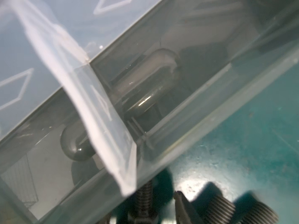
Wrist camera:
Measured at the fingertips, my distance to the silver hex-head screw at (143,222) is 1 cm.
